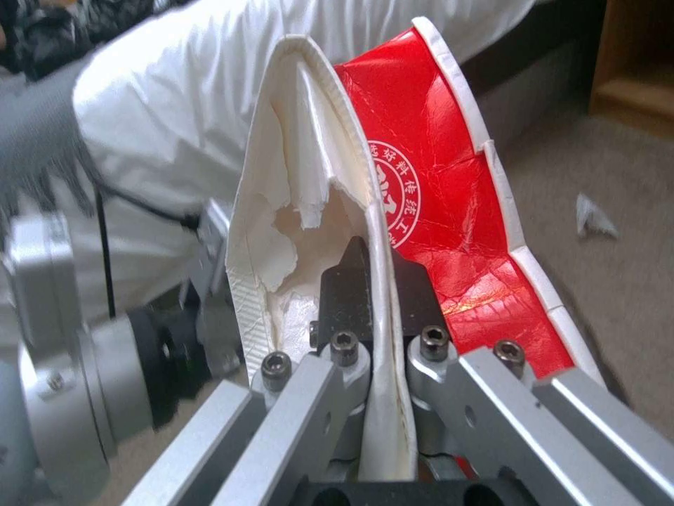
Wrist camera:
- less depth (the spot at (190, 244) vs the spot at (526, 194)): spot at (190, 244)
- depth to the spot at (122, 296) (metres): 0.553
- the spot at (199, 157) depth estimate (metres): 0.525
